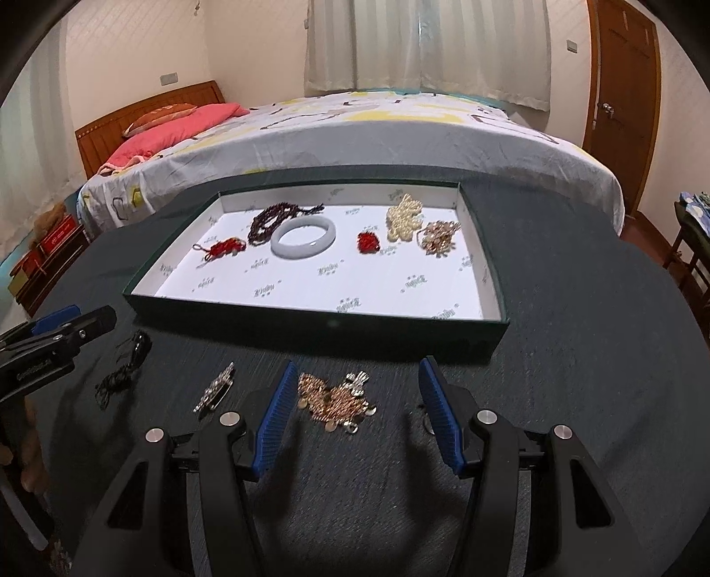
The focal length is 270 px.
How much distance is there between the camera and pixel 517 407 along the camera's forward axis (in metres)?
0.139

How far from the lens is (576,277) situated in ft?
0.712

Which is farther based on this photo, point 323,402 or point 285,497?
point 323,402

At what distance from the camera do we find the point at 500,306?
0.160 meters

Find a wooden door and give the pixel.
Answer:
(626,88)

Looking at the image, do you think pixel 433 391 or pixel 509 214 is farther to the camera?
pixel 509 214

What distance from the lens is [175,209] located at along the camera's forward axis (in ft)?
1.438

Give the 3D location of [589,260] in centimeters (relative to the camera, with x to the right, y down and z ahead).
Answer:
(27.9, -4.5, 23.8)

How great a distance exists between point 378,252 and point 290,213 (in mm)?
123

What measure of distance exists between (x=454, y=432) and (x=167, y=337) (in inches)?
9.30

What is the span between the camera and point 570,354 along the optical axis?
15.8 cm

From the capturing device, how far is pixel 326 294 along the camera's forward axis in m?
0.220

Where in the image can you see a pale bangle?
(304, 238)

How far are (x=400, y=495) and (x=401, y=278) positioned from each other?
6.49 inches

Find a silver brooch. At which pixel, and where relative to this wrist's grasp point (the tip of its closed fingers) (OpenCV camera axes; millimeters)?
(214, 392), offset (-96, 26, 25)

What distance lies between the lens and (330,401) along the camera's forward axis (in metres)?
0.154

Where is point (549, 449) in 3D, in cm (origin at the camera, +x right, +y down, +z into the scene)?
(5.7, 4.5, 5.6)

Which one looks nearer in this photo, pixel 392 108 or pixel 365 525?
pixel 365 525

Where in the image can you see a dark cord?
(129,364)

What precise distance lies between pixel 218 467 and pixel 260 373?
123 millimetres

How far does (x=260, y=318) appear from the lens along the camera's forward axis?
17.2 cm

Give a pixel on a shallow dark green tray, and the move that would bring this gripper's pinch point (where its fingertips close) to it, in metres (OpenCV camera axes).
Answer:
[311,323], offset (-0.030, -0.021, 0.037)
